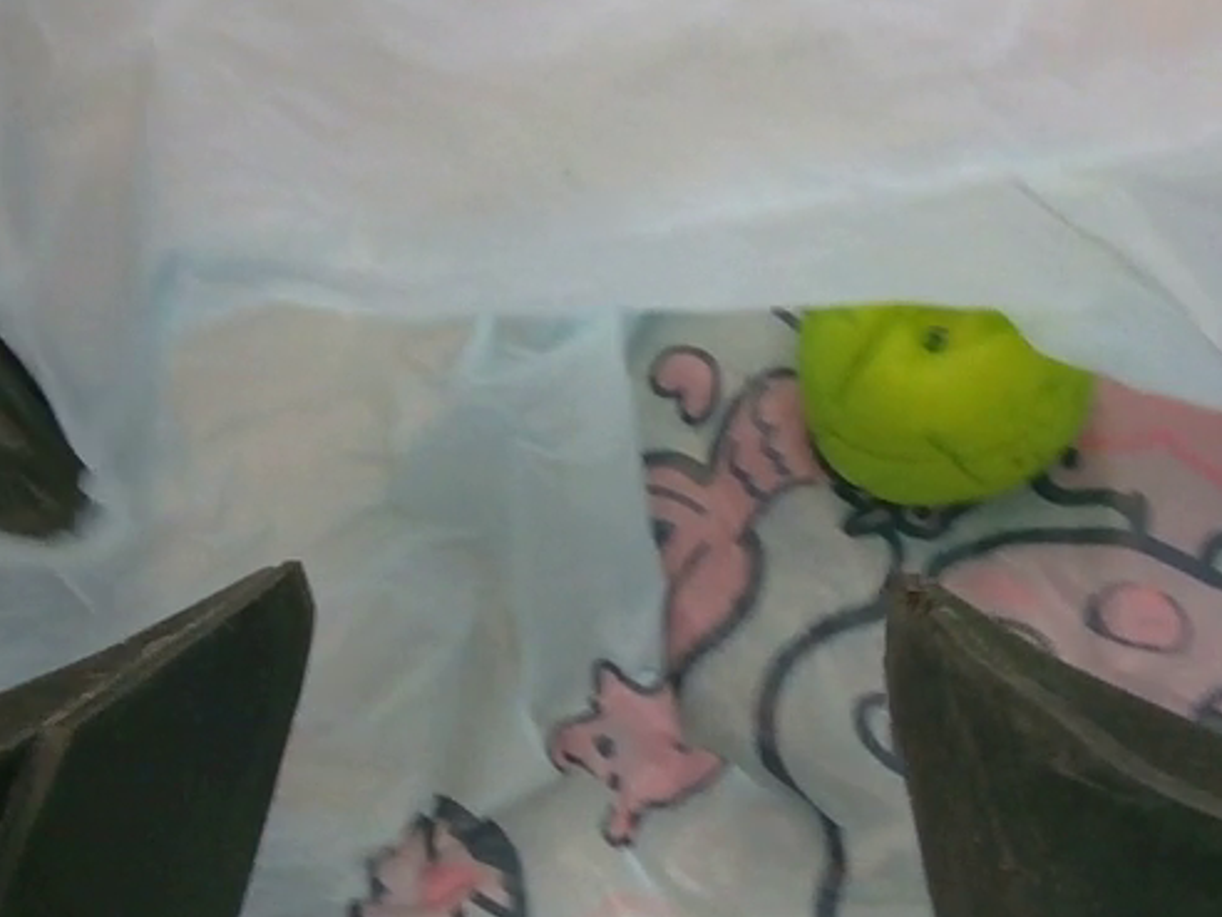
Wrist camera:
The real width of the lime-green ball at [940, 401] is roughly 6 centimeters.
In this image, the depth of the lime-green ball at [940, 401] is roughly 22 centimeters.
